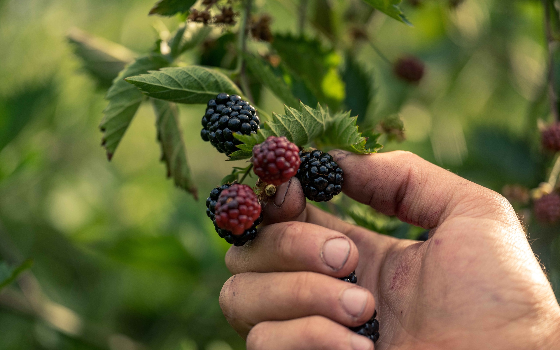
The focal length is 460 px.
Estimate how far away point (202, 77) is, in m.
0.19
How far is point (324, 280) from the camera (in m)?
0.18
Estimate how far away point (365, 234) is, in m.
0.24
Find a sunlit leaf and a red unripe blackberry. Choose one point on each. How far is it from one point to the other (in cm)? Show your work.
Sunlit leaf: pixel (185, 84), depth ≈ 19.0 cm
Red unripe blackberry: pixel (237, 209), depth ≈ 16.2 cm
Difference in the image plane ≈ 5.5 cm
Depth difference = 19.0 - 16.2 = 2.8 cm
Total distance = √(difference in the image plane² + depth difference²) = √(5.5² + 2.8²) = 6.2 cm
